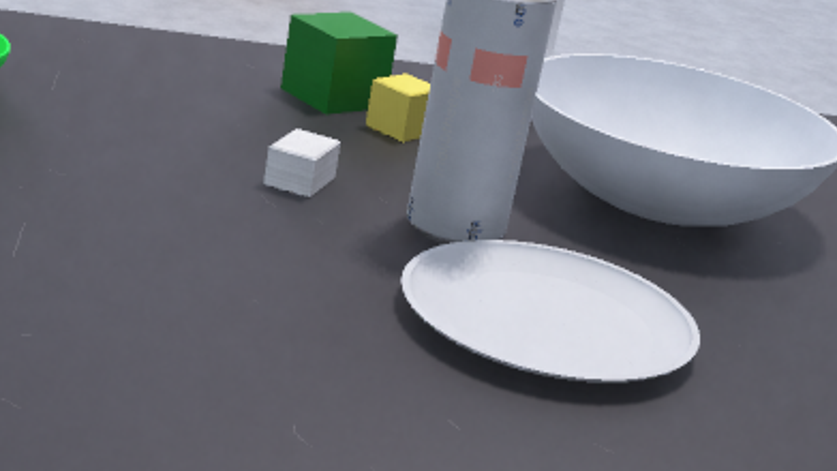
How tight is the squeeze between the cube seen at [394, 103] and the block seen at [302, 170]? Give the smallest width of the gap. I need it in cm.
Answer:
8.6 cm
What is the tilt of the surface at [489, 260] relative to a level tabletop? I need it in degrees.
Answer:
21°
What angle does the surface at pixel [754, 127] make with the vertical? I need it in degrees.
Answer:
31°
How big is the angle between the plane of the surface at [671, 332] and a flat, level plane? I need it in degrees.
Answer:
22°
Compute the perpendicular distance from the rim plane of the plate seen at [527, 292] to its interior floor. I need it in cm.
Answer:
0.8 cm
